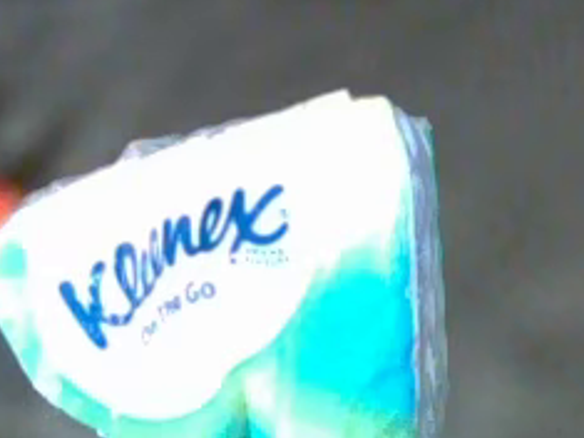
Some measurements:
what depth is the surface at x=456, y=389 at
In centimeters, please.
Approximately 22.1 cm
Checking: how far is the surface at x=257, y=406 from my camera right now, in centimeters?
Approximately 7.4 cm
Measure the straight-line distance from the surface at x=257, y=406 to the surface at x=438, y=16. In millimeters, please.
Approximately 167 mm
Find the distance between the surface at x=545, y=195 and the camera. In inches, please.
Approximately 8.8 in
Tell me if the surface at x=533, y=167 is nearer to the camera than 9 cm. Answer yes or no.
No
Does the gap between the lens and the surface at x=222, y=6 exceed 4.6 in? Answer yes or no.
Yes
